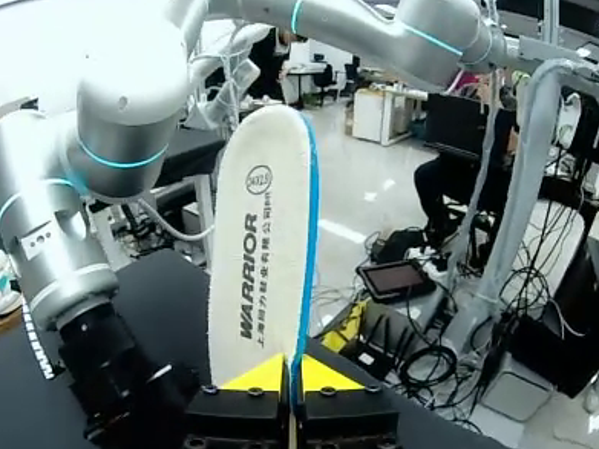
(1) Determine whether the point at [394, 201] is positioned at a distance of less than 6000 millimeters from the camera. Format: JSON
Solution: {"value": true}
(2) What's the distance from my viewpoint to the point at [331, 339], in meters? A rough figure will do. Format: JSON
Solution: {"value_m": 1.29}
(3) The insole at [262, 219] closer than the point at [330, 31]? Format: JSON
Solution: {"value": true}
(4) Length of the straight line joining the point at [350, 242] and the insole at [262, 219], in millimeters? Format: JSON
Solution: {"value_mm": 1971}
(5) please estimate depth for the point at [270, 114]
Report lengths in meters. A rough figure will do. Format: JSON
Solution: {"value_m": 0.13}
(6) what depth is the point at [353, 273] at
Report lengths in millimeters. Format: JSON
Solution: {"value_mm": 1797}
